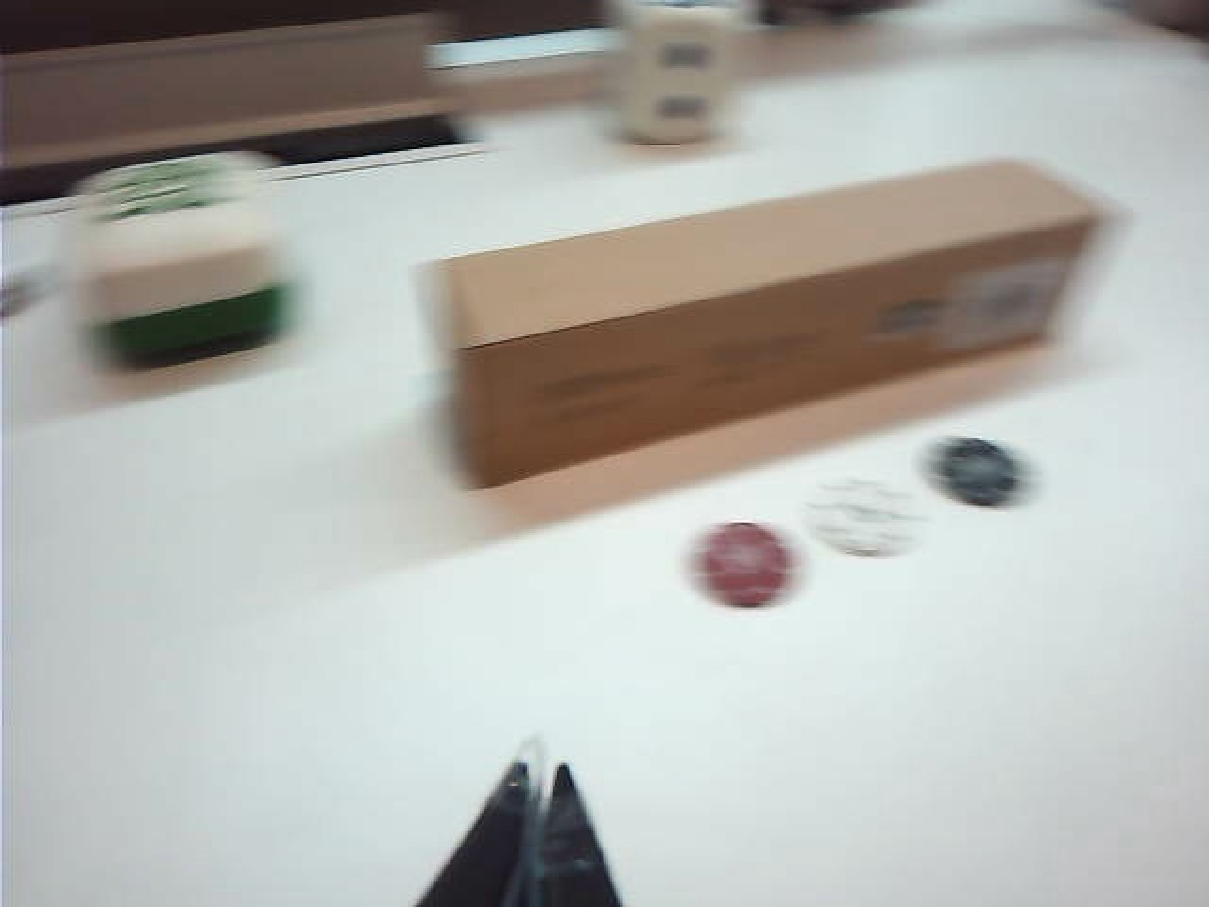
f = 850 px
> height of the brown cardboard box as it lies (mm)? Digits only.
67
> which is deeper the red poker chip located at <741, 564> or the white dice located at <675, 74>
white dice
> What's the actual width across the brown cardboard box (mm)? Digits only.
89
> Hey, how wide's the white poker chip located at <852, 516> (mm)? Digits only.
43
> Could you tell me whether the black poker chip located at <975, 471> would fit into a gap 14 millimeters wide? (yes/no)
no
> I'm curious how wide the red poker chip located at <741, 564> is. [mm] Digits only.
33
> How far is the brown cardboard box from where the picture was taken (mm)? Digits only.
319
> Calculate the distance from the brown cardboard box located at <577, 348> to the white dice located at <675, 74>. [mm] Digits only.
310
